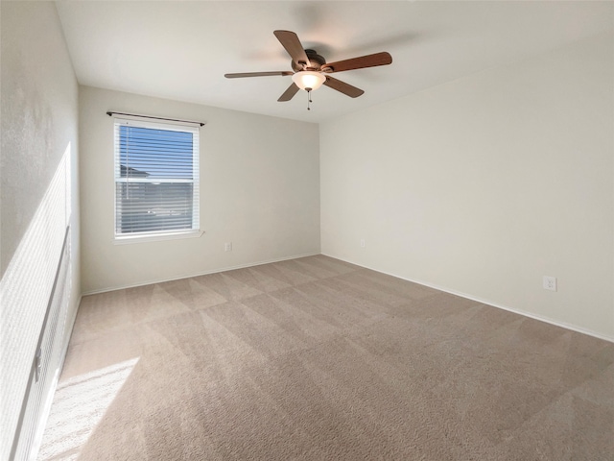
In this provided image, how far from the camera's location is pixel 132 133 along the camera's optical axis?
361cm

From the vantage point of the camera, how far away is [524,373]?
6.37 feet

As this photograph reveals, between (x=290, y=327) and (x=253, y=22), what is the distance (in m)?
2.45

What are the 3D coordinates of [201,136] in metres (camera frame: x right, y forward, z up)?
(-1.47, 4.06, 1.31)

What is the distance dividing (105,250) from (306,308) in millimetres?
2546

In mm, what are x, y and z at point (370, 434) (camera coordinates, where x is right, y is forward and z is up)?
(318, 1452, -1017)

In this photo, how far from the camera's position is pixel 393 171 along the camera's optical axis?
404 centimetres

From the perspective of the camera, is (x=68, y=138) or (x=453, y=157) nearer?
(x=68, y=138)

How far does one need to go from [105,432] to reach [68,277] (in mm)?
1495

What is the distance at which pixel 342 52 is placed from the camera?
101 inches

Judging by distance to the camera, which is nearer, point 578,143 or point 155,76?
point 578,143

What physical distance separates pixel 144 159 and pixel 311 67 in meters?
2.56

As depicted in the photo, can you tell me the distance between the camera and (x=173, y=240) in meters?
3.97

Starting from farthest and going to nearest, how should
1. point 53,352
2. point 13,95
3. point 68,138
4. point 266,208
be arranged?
point 266,208, point 68,138, point 53,352, point 13,95

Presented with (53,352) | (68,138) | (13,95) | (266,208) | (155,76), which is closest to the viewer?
(13,95)

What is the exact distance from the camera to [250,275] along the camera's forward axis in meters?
4.18

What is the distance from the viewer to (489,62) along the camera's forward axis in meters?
2.81

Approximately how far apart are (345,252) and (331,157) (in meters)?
1.65

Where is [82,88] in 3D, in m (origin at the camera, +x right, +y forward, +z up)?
(-2.53, 3.29, 1.60)

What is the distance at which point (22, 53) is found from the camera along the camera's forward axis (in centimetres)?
122

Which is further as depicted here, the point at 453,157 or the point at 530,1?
the point at 453,157

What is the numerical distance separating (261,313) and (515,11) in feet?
10.3

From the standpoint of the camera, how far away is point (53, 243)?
1.80 meters
